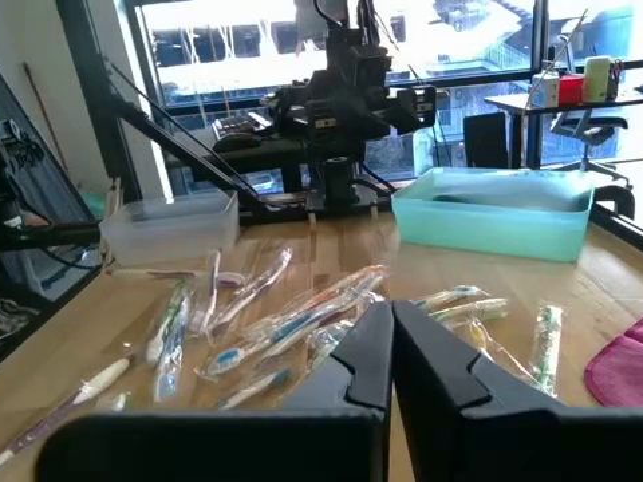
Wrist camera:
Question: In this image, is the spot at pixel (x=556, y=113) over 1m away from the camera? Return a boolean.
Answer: True

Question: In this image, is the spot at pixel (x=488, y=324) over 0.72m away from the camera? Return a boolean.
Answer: False

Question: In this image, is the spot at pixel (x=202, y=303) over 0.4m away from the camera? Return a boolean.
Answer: True

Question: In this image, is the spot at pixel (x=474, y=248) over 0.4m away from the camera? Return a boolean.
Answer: True

